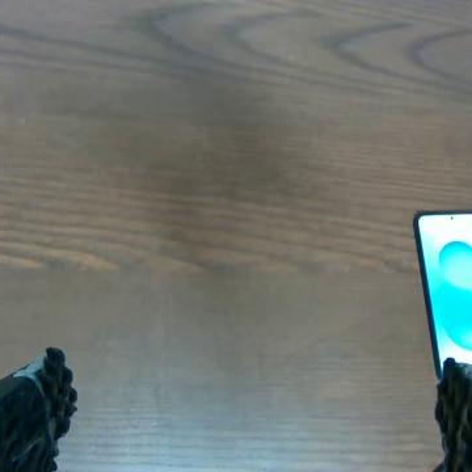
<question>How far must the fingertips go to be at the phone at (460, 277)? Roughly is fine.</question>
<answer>14 inches.</answer>
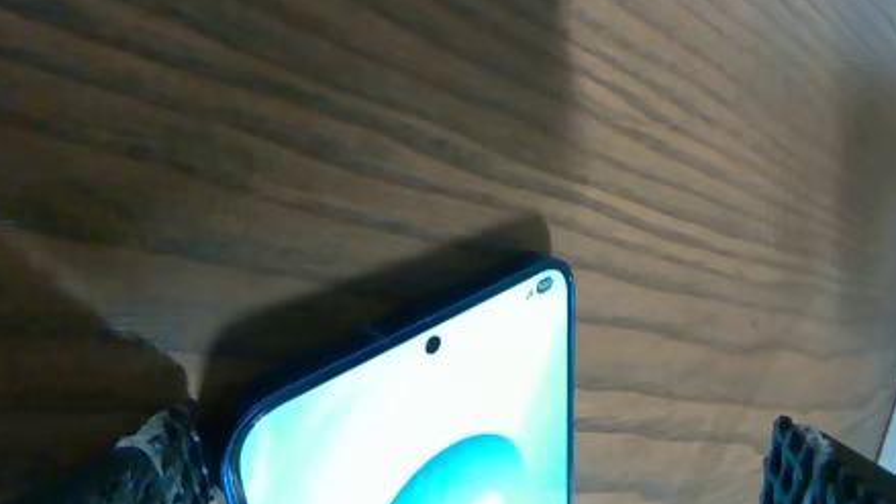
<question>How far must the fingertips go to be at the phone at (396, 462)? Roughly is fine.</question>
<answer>1 inch.</answer>
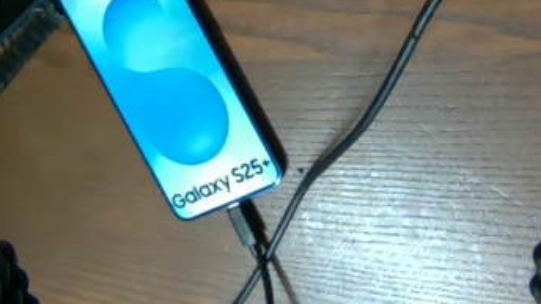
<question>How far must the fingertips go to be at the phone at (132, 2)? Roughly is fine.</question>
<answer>8 inches.</answer>
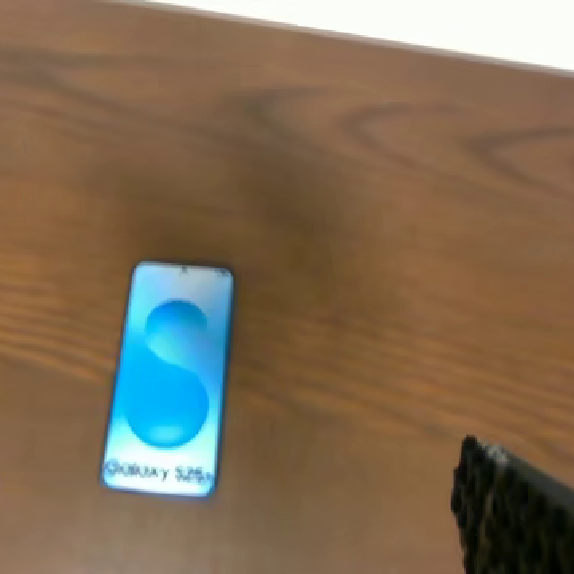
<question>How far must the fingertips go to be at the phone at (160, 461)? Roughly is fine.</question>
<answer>10 inches.</answer>
